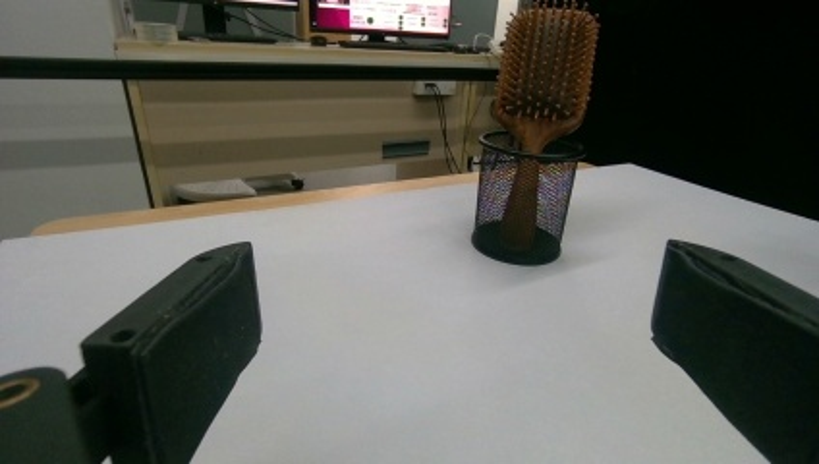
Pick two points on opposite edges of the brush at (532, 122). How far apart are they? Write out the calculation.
Real size ≈ 6.8 cm
Endpoints: (495, 117), (572, 129)
Size in pixels = √((572 - 495)² + (129 - 117)²) = 78 px
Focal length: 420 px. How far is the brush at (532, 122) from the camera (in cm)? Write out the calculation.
Distance = focal length · real size / size in pixels = 420 · 6.8 / 78 = 36.6 cm
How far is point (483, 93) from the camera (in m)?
1.705
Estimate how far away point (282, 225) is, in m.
0.413
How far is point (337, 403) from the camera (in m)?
0.218
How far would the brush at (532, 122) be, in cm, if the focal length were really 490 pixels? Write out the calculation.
Distance = focal length · real size / size in pixels = 490 · 6.8 / 78 = 42.7 cm
